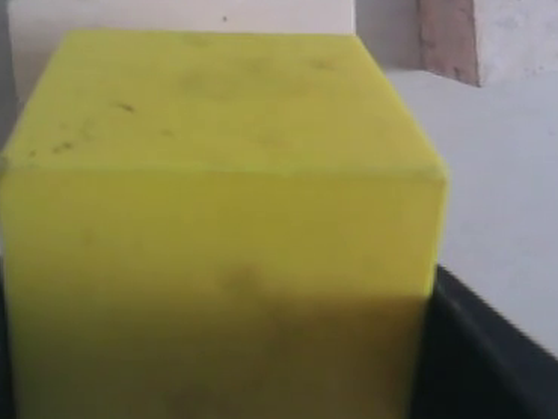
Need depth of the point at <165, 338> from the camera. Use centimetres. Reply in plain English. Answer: That's 11 cm.
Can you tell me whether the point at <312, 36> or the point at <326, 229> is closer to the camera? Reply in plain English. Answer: The point at <326, 229> is closest.
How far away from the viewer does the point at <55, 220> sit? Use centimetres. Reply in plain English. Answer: Roughly 10 cm.
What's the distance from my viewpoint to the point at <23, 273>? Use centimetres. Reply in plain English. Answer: 10 cm from the camera.
